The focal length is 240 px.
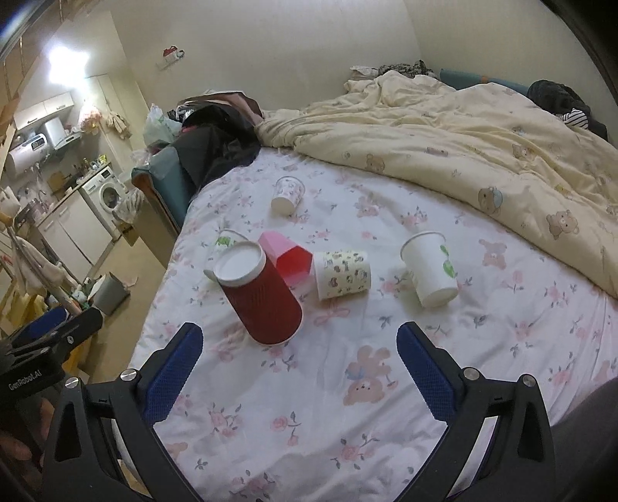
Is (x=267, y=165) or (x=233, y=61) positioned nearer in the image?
(x=267, y=165)

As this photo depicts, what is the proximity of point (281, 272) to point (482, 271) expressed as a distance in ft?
0.987

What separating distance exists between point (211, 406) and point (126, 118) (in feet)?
11.791

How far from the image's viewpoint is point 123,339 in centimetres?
104.5

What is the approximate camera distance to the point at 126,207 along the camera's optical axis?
2.534 feet

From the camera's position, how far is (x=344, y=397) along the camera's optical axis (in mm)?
220

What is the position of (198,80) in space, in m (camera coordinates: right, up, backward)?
(-0.710, 1.240, -1.218)

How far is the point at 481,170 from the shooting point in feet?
1.092

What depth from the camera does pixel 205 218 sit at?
58.6 cm

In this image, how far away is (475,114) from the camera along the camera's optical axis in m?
0.509

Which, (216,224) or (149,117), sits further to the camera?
(149,117)

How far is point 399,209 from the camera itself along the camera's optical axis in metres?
0.415

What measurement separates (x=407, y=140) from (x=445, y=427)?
57.3cm

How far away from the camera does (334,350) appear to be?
27.2cm

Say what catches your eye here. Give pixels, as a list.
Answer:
- rumpled cream duvet (444,128)

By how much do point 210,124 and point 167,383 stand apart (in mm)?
1196

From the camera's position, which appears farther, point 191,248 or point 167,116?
point 167,116

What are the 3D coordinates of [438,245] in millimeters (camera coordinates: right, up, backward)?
(178, 14, -266)
